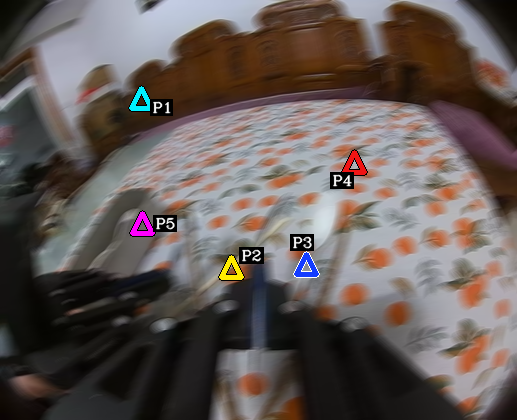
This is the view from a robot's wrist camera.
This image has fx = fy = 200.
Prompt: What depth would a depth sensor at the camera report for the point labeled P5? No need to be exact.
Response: approx. 0.24 metres

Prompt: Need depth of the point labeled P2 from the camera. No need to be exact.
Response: approx. 0.20 metres

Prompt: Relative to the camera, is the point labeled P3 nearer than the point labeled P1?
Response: yes

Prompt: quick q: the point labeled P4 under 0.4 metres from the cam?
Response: yes

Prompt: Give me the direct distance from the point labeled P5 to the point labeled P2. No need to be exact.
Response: approx. 0.14 metres

